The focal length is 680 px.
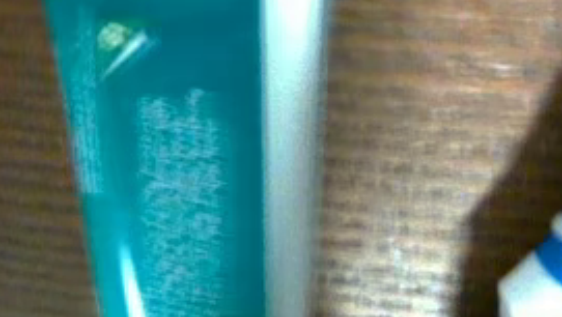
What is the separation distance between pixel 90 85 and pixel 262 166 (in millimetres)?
21

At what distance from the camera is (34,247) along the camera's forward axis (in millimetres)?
88

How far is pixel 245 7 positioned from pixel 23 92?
32 millimetres

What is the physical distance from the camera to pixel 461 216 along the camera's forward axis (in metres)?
0.089

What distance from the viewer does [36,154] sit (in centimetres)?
8.4

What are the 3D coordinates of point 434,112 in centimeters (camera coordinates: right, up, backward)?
(1.8, 0.5, -8.6)

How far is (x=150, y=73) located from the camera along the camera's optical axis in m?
0.072

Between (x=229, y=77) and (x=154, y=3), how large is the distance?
1.1 centimetres

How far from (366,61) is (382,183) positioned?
0.61 inches

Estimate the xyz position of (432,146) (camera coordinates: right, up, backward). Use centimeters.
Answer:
(1.8, 0.1, -8.7)

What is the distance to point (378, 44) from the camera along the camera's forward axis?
0.083 m

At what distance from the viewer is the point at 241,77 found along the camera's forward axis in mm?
73

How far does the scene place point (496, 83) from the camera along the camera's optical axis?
0.085 m

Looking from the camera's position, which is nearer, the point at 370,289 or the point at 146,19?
the point at 146,19

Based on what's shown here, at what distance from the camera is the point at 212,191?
7.6cm

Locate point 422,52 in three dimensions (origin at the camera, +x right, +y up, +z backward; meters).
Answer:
(0.016, 0.012, -0.084)

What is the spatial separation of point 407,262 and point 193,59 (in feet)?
0.131

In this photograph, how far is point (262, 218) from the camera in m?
0.078

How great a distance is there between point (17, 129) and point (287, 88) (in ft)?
0.117
